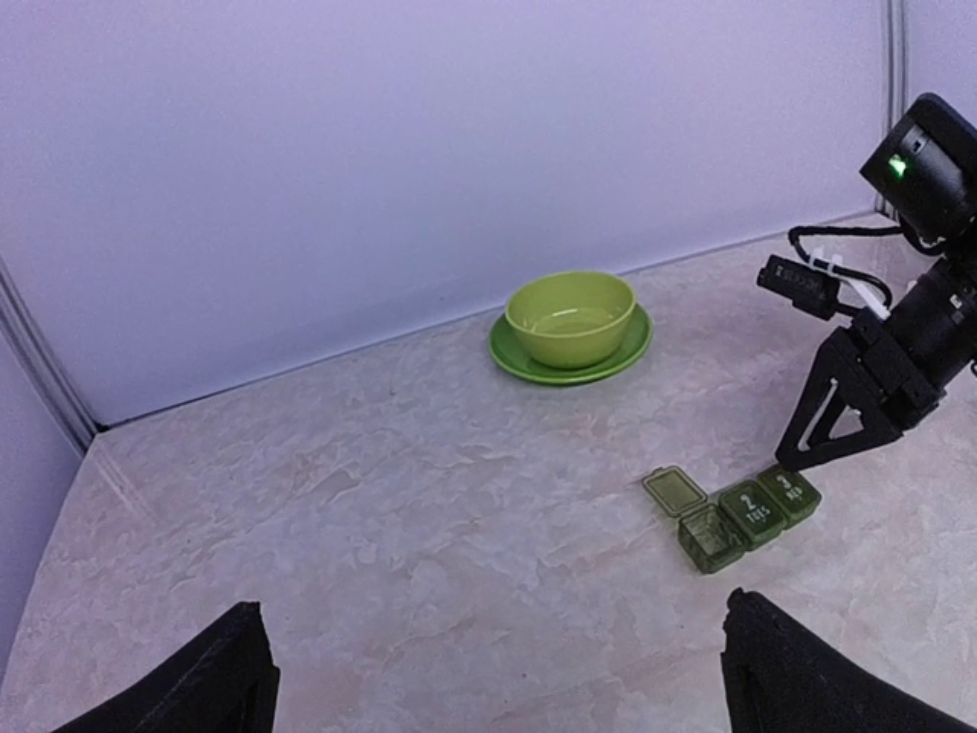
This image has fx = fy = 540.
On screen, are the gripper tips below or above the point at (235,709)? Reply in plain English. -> The gripper tips appear above the point at (235,709) in the photo.
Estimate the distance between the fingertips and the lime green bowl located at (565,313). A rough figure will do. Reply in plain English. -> Roughly 43cm.
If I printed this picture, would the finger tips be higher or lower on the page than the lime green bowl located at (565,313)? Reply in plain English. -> In the picture, the finger tips appear lower than the lime green bowl located at (565,313).
